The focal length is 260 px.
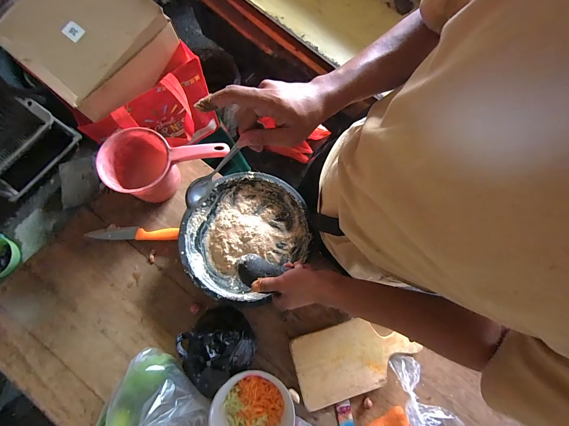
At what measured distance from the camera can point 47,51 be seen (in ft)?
1.664

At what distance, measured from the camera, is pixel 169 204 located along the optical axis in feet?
2.101

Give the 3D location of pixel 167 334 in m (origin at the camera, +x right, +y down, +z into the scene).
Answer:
(-0.246, 0.256, 0.554)

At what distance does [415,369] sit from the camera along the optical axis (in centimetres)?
53.8

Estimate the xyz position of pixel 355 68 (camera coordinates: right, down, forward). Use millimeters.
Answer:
(95, -192, 349)

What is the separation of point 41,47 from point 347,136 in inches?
24.25

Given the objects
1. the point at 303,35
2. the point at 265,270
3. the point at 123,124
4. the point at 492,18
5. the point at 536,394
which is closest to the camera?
the point at 492,18

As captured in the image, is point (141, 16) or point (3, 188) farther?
point (3, 188)

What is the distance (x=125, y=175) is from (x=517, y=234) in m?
0.678

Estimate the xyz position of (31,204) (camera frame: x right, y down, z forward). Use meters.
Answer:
(-1.344, -0.045, 1.397)

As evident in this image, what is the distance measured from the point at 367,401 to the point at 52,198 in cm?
179.5

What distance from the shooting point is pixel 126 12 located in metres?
0.509

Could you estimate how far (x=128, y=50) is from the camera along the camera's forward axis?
0.503 meters

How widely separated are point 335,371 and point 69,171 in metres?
1.406

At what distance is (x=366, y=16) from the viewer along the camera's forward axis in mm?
824

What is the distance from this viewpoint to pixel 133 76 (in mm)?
548

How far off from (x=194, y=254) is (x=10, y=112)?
1401 millimetres

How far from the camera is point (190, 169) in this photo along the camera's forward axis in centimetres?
64.9

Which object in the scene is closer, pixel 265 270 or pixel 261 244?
pixel 265 270

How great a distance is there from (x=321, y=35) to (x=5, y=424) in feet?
6.747

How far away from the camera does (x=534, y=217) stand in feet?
0.533

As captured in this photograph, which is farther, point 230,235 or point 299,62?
point 299,62

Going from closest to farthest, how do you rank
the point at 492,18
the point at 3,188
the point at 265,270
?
the point at 492,18 → the point at 265,270 → the point at 3,188
